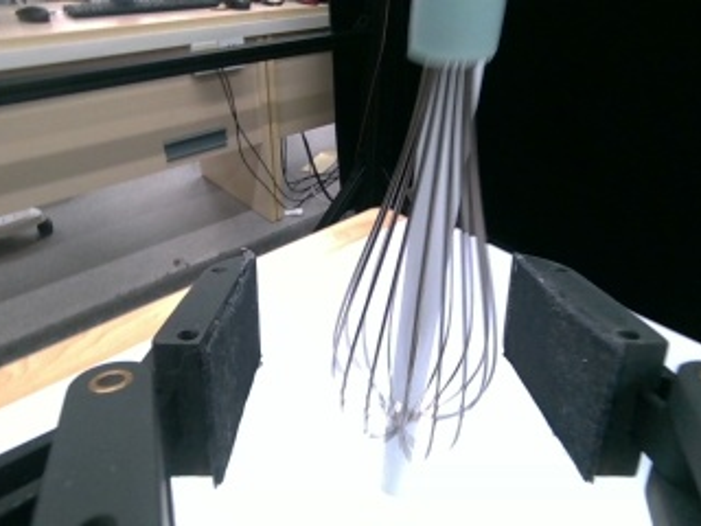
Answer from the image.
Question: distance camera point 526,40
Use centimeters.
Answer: Roughly 92.6 centimeters.

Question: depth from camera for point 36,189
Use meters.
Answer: 1.287 meters.

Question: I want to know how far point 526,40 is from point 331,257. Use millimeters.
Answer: It's about 664 millimeters.

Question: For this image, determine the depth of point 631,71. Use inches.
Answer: Its depth is about 31.8 inches.

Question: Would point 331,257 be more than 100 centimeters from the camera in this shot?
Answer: No

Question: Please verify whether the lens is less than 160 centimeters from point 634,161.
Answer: Yes

